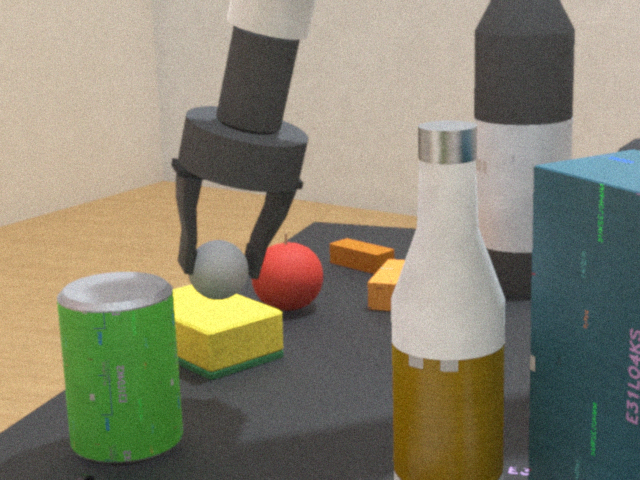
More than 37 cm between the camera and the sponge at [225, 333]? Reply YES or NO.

YES

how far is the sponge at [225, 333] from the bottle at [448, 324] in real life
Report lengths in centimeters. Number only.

32.3

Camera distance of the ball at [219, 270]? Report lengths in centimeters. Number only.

81.4

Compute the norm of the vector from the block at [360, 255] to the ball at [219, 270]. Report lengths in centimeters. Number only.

35.1

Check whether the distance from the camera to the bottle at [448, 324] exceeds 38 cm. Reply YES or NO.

YES

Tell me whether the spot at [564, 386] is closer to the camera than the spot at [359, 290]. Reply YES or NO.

YES

